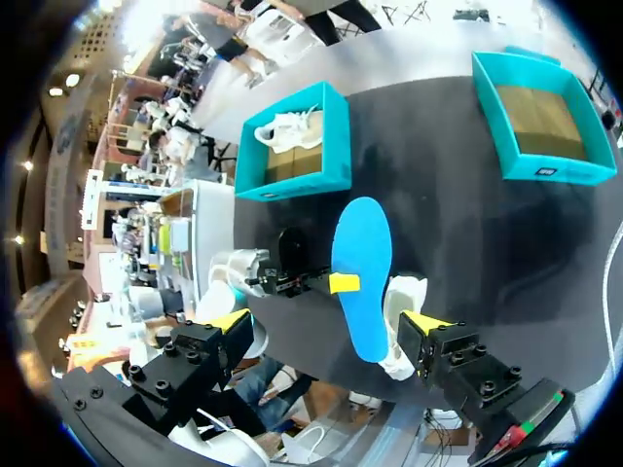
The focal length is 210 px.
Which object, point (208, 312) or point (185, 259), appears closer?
point (208, 312)

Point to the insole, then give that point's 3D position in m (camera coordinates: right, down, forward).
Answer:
(362, 264), at (0.050, 0.034, 0.274)

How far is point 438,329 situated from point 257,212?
78.8cm

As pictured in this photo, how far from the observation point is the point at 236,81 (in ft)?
7.66

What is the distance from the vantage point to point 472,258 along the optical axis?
382 millimetres

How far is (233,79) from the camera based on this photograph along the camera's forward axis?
240.8 cm

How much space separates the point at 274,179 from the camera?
2.360 ft

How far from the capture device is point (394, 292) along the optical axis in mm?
373

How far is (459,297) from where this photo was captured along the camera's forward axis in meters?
0.39

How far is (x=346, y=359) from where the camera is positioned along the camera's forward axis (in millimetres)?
558

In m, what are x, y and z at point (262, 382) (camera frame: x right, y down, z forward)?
(-0.421, 0.956, 1.071)

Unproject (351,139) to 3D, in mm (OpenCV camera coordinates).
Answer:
(78, -296, 555)

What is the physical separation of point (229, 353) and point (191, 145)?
250.9 cm

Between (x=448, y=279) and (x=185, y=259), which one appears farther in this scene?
(x=185, y=259)

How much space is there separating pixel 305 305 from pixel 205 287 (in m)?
0.89

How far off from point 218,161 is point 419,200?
246.5cm

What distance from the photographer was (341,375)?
564 millimetres
